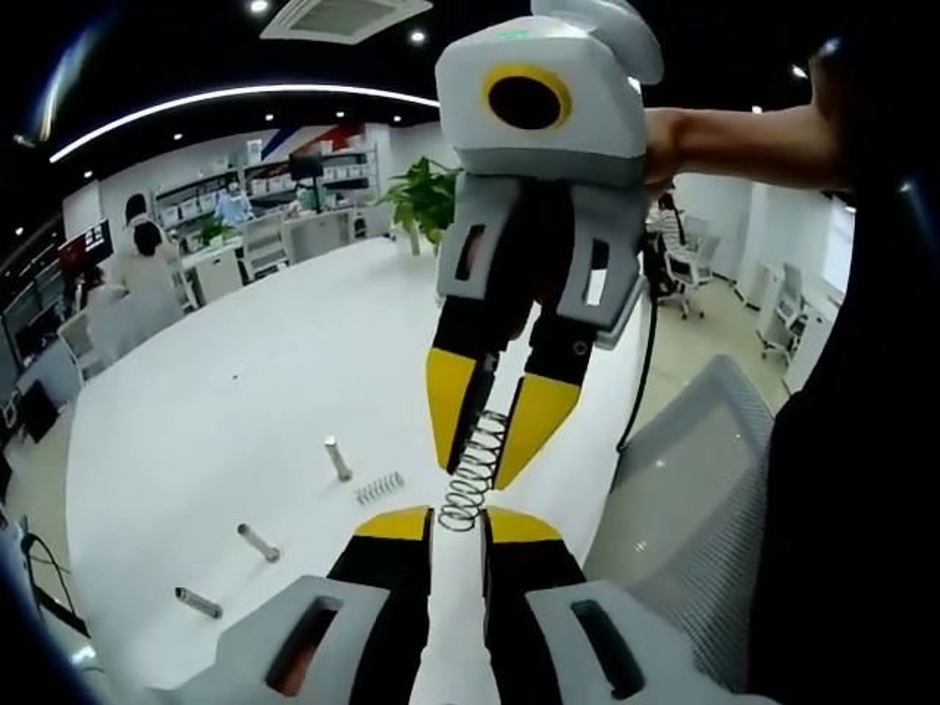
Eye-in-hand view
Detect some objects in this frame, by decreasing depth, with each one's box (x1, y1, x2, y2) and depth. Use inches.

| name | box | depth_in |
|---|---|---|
| black computer monitor | [289, 154, 323, 182] | 117.7 |
| white office chair | [242, 212, 292, 281] | 93.4 |
| white office chair | [665, 234, 720, 319] | 92.7 |
| green potted plant | [379, 157, 461, 256] | 28.0 |
| silver metal pin | [325, 436, 352, 483] | 11.6 |
| silver metal pin | [238, 523, 282, 564] | 8.0 |

